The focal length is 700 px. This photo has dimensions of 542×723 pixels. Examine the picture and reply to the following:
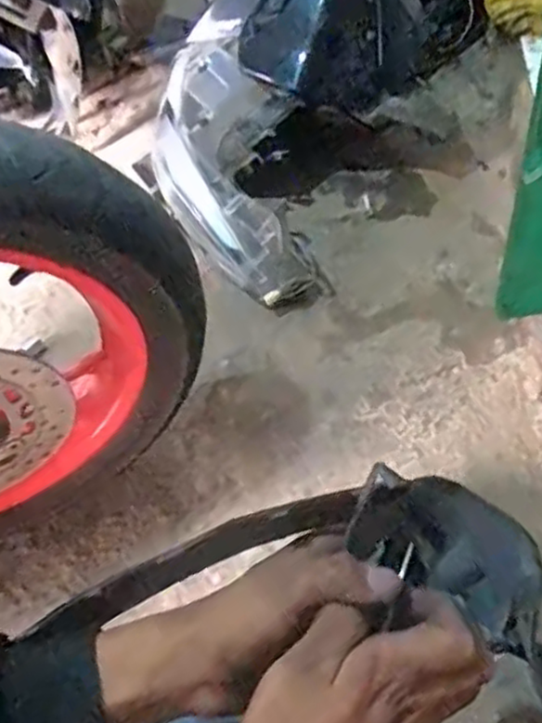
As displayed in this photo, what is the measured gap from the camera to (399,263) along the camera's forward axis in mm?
990

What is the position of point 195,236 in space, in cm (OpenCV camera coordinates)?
(-11.2, -18.8, 106.6)

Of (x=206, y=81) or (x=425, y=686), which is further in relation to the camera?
(x=206, y=81)

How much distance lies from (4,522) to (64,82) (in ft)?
2.271

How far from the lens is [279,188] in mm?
1036

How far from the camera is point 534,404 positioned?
2.719 ft

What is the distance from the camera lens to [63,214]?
1.755ft

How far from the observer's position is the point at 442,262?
97.5cm

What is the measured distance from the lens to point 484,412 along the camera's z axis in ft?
2.763

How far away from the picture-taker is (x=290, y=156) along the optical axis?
1.011m

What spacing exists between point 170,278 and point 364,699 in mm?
422

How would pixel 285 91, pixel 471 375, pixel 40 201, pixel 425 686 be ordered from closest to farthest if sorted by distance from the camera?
1. pixel 425 686
2. pixel 40 201
3. pixel 471 375
4. pixel 285 91

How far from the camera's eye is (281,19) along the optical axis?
0.983m

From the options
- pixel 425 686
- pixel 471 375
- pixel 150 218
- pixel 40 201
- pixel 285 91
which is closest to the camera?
pixel 425 686

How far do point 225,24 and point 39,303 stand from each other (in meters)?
0.480

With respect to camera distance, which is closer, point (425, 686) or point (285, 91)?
point (425, 686)

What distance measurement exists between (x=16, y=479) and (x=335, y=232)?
574 mm

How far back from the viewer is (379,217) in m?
1.054

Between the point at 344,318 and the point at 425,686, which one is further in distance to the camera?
the point at 344,318

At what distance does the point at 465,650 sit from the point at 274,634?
0.288 feet

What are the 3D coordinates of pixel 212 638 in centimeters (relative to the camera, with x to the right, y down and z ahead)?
(-2.6, 12.8, 33.2)

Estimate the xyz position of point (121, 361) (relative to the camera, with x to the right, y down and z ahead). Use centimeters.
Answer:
(-14.7, 0.0, 71.1)

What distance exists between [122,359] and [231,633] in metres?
0.421
